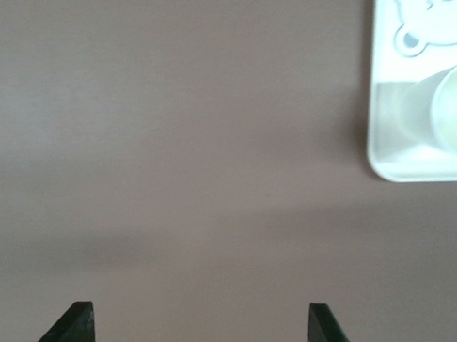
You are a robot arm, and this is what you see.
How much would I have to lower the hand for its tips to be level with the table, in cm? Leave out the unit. 20.7
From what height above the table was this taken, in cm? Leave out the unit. 35.7
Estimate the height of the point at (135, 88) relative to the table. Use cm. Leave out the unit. 0.0
